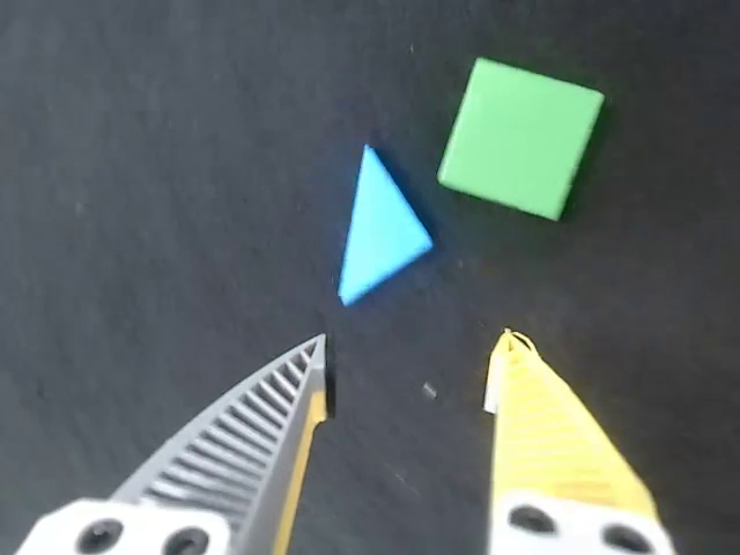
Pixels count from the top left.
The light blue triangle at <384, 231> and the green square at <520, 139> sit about 45 millimeters from each other.
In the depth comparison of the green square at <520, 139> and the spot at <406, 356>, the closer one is the green square at <520, 139>.
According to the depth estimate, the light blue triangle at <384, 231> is 155 millimeters from the camera.
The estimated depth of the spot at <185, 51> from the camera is 165 millimeters.
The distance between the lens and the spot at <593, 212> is 149 millimeters.
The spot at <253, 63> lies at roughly 161 millimeters from the camera.
